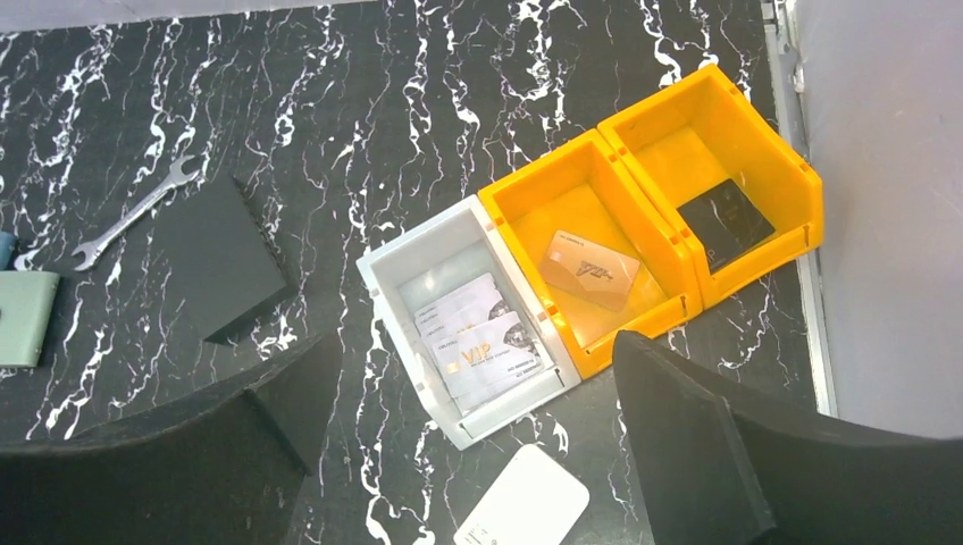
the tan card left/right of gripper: Right
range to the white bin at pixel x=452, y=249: 478 millimetres
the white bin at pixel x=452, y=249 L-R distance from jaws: Left by 18 millimetres
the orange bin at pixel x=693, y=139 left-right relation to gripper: Right
